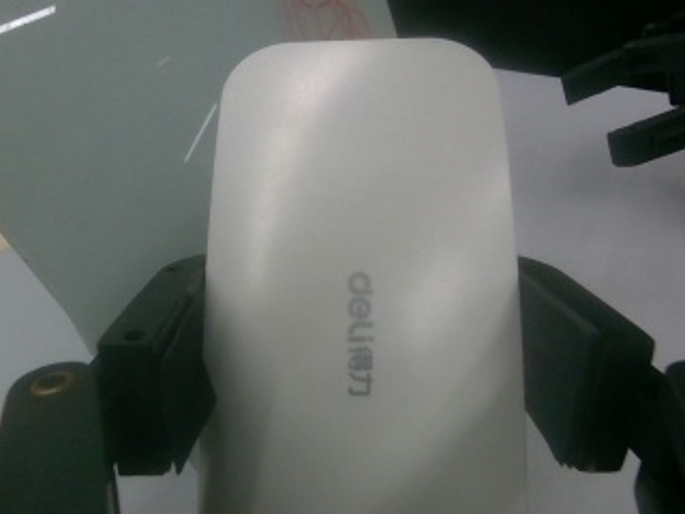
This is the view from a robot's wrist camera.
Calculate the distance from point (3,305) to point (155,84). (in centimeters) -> Around 24.9 cm.
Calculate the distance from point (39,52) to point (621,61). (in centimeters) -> Around 34.8 cm.
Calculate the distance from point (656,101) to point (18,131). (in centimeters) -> Around 54.4 cm.
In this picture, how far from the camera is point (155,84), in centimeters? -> It's roughly 15.7 cm from the lens.
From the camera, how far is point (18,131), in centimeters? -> That's 12.8 cm.
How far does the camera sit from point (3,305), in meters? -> I'd estimate 0.308 m.
